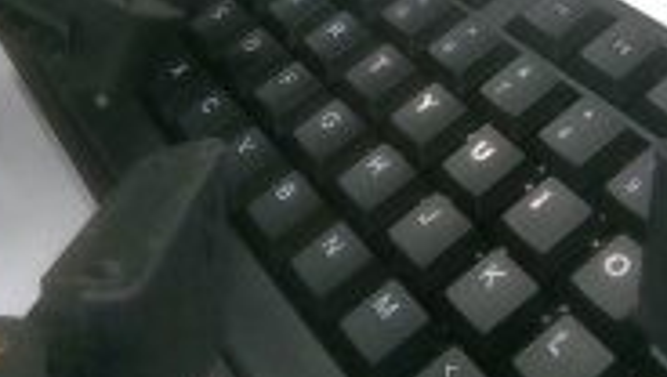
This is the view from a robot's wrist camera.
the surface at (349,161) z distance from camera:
18 centimeters
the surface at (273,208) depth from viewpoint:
18 centimeters
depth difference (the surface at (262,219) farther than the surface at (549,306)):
3 centimeters
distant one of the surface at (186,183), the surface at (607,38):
the surface at (607,38)
